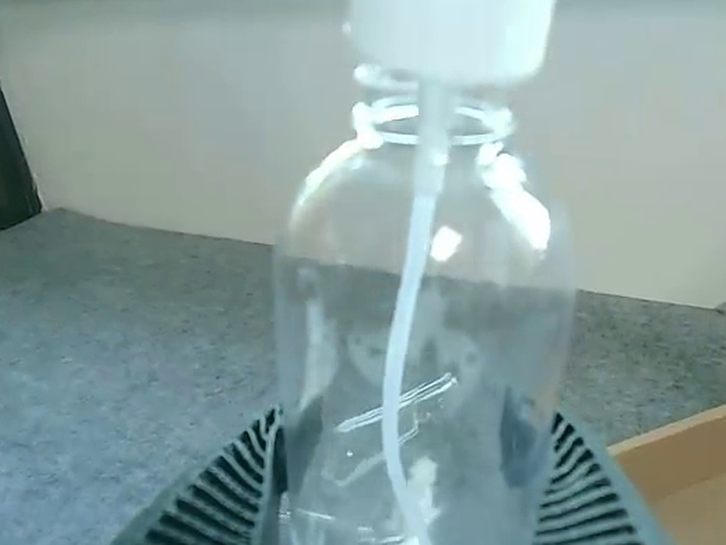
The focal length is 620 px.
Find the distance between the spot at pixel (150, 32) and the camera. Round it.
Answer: That's 0.59 m.
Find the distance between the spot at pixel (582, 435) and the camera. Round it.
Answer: That's 0.10 m.
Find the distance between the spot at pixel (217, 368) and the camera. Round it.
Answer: That's 0.44 m.
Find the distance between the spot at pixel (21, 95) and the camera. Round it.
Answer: That's 0.71 m.
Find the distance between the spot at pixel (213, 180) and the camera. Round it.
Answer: That's 0.63 m.
